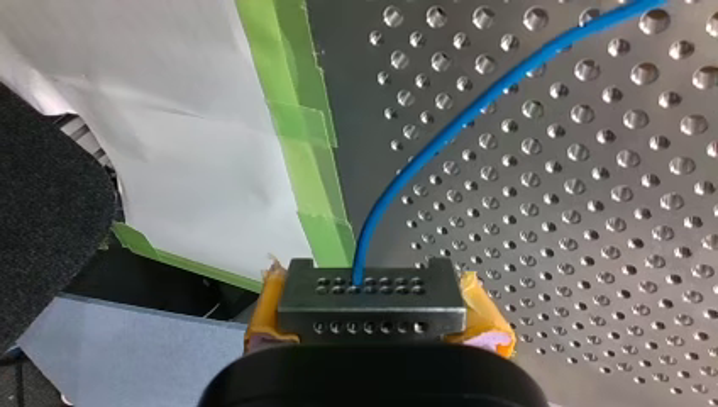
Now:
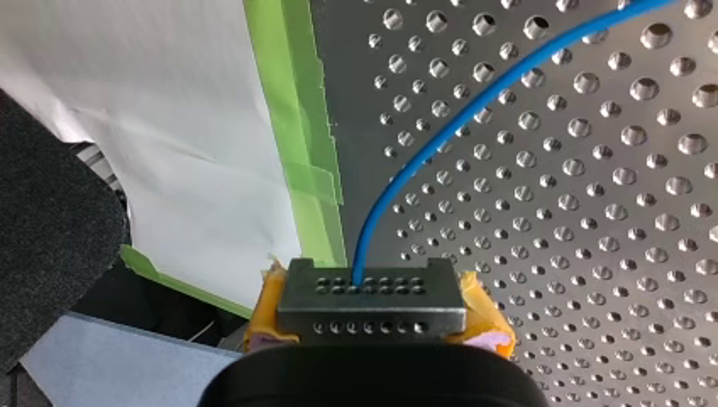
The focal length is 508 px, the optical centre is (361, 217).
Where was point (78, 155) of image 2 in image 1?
[62, 128]
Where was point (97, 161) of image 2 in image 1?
[83, 135]
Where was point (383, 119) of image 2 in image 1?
[373, 40]
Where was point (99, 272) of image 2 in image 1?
[92, 249]
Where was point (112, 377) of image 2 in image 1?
[116, 359]
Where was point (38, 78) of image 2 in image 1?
[12, 48]
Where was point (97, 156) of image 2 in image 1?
[82, 130]
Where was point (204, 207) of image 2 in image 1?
[193, 171]
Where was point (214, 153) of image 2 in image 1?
[197, 106]
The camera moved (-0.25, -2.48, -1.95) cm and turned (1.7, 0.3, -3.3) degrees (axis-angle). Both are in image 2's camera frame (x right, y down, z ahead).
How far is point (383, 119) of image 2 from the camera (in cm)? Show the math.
Match in image 1: (373, 40)
Lens distortion: small
With the camera's turn undone = (373, 40) rotated by (-1.7, -0.3, 3.3) degrees = (380, 58)
Disparity in y = 58 - 119 = -61 px
Pixels from centre = 58 - 217 = -159 px
Depth = (focal length * move down - pixels from centre * move ahead) / disparity = (508 * (-2.48) - (-159) * (-1.95)) / (-61) = (-1259.84 - 310.05) / (-61) = -1569.89 / (-61) = 25.7 cm
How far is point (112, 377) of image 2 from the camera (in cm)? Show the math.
Match in image 1: (116, 359)
Lens distortion: small
With the camera's turn undone = (116, 359) rotated by (-1.7, -0.3, 3.3) degrees = (102, 361)
Disparity in y = 361 - 377 = -16 px
Pixels from centre = 361 - 217 = 144 px
Depth = (focal length * move down - pixels from centre * move ahead) / disparity = (508 * (-2.48) - 144 * (-1.95)) / (-16) = (-1259.84 - (-280.8)) / (-16) = -979.04 / (-16) = 61.2 cm
